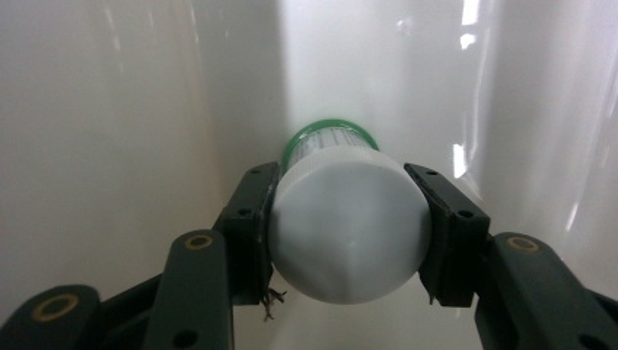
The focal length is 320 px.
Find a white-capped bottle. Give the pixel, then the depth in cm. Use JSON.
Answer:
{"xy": [349, 225], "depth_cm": 7.8}

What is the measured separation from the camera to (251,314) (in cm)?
16.5

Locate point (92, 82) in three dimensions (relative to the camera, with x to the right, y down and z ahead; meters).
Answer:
(-0.085, -0.036, 0.123)

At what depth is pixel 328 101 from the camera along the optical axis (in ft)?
0.402

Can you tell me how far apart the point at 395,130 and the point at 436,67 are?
0.089ft

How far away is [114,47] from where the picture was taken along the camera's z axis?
0.387 ft

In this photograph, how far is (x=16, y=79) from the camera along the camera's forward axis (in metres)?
0.123

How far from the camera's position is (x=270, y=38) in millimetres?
115

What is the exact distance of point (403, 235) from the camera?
0.079 meters

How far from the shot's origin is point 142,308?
0.216 ft

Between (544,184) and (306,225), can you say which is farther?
(544,184)

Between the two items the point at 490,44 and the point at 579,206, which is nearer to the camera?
the point at 490,44

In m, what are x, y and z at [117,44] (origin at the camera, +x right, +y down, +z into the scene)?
(-0.071, -0.049, 0.118)

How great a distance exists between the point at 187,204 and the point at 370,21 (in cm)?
10.7

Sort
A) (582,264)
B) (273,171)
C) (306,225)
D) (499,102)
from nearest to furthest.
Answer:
(306,225) → (273,171) → (499,102) → (582,264)

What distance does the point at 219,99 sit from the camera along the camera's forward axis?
12.4 cm

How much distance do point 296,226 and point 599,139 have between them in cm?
12.9

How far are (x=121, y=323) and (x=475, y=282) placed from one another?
7.9 cm
